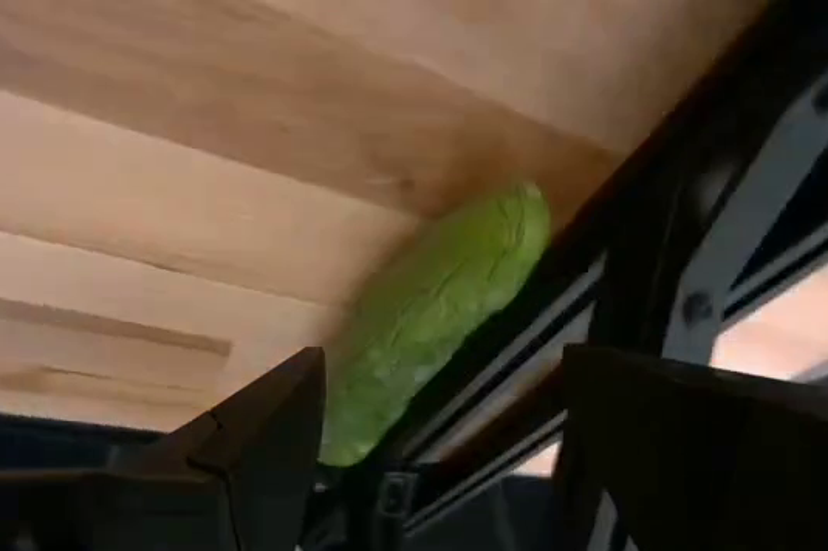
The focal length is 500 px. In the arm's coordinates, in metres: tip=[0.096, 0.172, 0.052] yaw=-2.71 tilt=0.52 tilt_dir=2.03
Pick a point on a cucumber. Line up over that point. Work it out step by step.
Cucumber: pixel (427, 316)
Spot straight below the gripper: (432, 186)
Error right in the picture ≈ -0.001 m
Error up in the picture ≈ -0.028 m
Picture right, in the arm's axes = (cos(yaw), sin(yaw)) = (cos(-2.71), sin(-2.71)) = (-0.908, -0.418)
Picture up, in the arm's axes = (-sin(yaw), cos(yaw)) = (0.418, -0.908)
Move = error right × picture right + error up × picture up = -0.001 × (-0.908, -0.418) + (-0.028) × (0.418, -0.908) = (-0.011, 0.026) m
New position = tip + move = (0.096, 0.172) + (-0.011, 0.026) = (0.085, 0.198) m
Length of the move = √((-0.011)² + 0.026²) = 0.028 m
Lined up already (within 0.02 m)? 0.028 ≥ 0.02, so no
